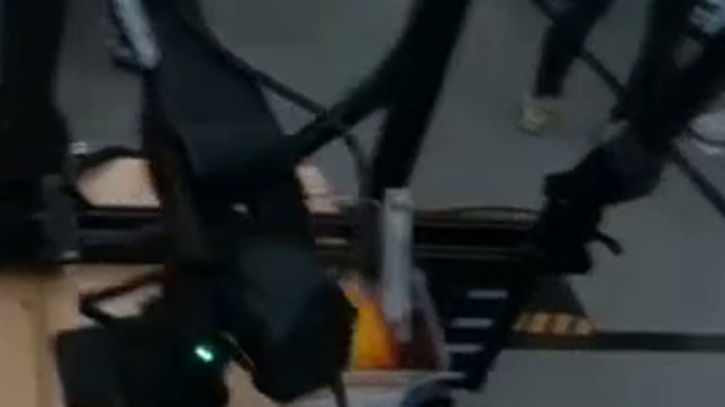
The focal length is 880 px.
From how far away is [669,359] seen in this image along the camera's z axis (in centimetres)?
233.3

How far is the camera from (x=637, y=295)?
99.79 inches

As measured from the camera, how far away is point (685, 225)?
2.911m

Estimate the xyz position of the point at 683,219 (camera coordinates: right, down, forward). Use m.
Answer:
(0.997, 0.062, 2.939)

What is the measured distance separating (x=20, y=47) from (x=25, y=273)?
0.248 m

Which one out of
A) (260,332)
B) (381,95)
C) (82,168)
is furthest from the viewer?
(82,168)

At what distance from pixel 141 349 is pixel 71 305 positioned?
31.2cm

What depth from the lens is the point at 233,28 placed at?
3.173 m

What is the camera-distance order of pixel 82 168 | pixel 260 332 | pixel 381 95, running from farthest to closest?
pixel 82 168, pixel 381 95, pixel 260 332

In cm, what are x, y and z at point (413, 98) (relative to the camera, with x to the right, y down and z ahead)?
(4.3, -9.5, 83.6)

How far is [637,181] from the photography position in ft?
3.125

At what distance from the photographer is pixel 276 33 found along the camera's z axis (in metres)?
3.227

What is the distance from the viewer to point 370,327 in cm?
77.6

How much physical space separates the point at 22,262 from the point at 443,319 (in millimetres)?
477

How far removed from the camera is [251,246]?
0.471m

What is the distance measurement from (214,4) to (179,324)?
9.703 feet

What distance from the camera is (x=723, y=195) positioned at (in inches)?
123.58

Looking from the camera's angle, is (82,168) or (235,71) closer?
(235,71)

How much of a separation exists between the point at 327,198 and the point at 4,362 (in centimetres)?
42.7

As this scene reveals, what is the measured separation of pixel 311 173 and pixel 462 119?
1.983m

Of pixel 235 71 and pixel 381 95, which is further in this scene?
pixel 381 95

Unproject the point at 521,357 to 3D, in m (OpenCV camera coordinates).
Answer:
(0.382, 0.380, 2.189)
